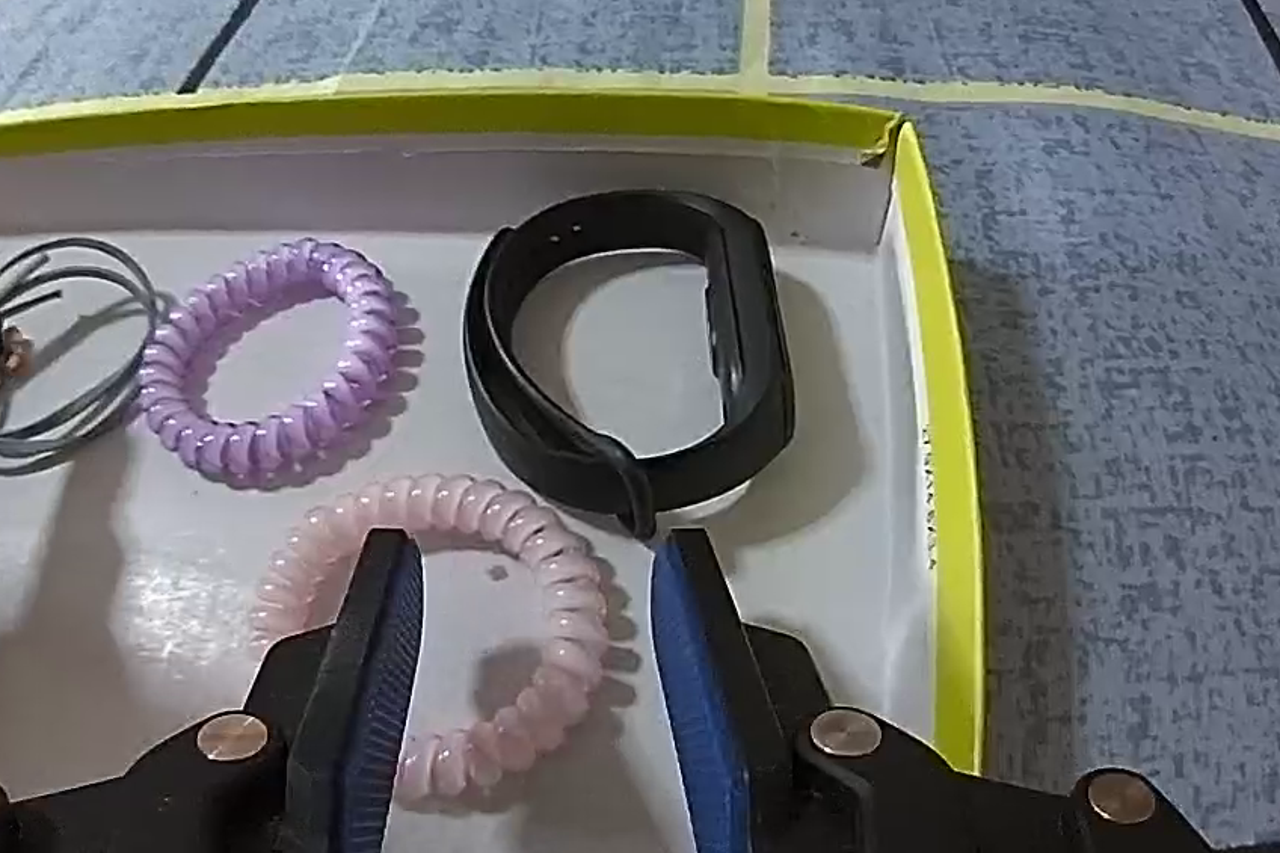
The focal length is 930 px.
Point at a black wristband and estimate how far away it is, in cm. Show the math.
Position in the image: (556, 455)
Endpoints: (471, 392), (784, 339)
Apparent size = sqrt((784 - 471)^2 + (392 - 339)^2) = 317 px
Actual size ≈ 5.0 cm
Distance from the camera = focal length * actual size / apparent size = 930 * 5.0 / 317 = 14.7 cm
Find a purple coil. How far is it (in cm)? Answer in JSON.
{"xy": [246, 455], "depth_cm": 15.7}
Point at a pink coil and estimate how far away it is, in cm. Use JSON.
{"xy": [473, 509], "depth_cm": 14.7}
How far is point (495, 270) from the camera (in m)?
0.164
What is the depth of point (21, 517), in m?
0.163
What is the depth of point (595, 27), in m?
0.231
